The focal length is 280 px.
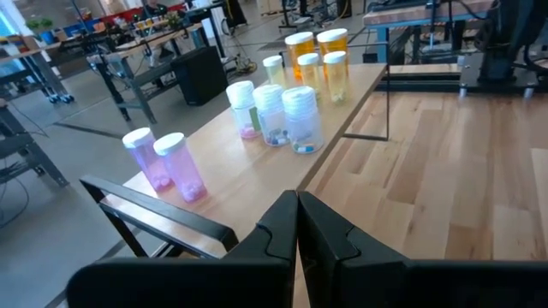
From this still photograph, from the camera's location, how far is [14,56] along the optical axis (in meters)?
3.524

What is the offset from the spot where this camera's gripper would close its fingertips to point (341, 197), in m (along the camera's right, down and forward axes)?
(0.090, 0.044, 0.314)

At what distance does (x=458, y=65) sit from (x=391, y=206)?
51.2 centimetres

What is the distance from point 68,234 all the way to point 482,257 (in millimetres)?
2225

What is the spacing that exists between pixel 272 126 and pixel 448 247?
0.810 ft

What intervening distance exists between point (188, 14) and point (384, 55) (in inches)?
107.71

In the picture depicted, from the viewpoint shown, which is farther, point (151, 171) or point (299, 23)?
point (299, 23)

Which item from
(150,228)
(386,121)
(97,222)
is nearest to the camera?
(150,228)

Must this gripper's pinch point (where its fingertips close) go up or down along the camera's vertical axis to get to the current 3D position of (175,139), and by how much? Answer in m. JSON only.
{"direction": "up", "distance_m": 0.034}

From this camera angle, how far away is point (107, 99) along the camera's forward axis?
13.526 ft

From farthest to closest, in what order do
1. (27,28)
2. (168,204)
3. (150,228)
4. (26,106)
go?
(26,106) → (27,28) → (150,228) → (168,204)

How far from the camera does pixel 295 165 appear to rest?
0.268 meters

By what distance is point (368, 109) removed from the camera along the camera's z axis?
63.3cm

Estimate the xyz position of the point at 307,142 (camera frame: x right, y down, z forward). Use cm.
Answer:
(3.2, -1.4, 27.4)

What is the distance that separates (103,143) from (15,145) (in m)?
0.840

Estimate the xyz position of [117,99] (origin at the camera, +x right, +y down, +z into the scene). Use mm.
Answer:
(-1858, -665, 3238)

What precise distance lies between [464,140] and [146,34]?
11.326 ft

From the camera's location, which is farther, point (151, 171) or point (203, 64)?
point (203, 64)

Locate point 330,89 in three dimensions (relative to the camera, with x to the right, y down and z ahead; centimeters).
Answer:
(7.0, -8.6, 35.8)

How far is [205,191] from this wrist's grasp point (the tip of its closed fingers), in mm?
173

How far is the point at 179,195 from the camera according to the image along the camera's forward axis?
0.270 metres

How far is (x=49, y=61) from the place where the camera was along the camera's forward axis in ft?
12.354

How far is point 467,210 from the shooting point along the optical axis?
0.351 metres

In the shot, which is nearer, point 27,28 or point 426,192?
point 426,192

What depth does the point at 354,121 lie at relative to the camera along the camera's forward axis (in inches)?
23.61

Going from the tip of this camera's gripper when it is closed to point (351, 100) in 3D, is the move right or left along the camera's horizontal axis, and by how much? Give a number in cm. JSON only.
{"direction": "right", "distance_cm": 8.8}

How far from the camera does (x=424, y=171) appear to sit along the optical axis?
0.427m
